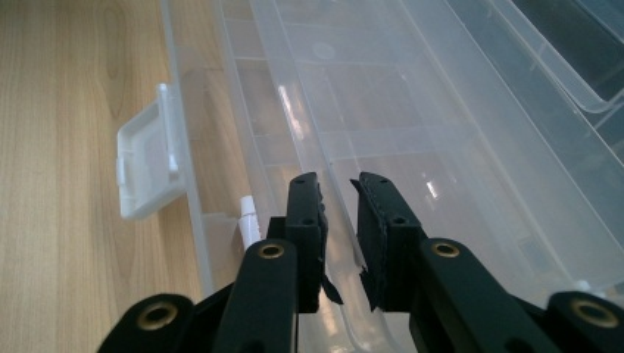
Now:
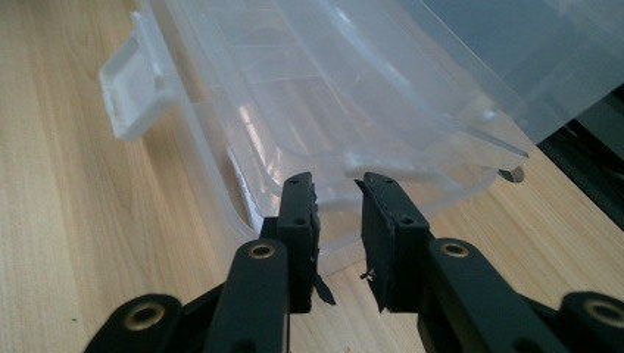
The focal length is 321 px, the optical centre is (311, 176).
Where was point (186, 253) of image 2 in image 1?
hidden
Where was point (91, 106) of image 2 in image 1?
[108, 151]
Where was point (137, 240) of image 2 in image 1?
hidden
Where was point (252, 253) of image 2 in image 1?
on the gripper
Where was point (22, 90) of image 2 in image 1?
[43, 127]
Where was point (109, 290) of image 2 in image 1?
out of view
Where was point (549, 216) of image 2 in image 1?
hidden
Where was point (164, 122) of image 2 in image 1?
hidden
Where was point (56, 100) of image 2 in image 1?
[74, 141]
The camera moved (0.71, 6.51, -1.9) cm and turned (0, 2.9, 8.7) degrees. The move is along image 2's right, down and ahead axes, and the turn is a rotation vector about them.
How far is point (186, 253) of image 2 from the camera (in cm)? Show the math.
Match in image 1: hidden, so can't triangulate
Depth ≈ 22.4 cm
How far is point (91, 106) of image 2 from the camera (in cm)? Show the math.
Match in image 1: (108, 151)
Lens distortion: small
Corrected for the turn = (108, 151) rotated by (0, -2.9, -8.7) degrees = (83, 183)
Parallax in y = 183 - 106 = 77 px
Pixels from centre = 183 - 176 = 7 px
Depth = (focal length * move down - pixels from centre * move ahead) / parallax = (321 * 6.51 - 7 * (-1.9)) / 77 = (2089.71 - (-13.3)) / 77 = 2103.01 / 77 = 27.3 cm
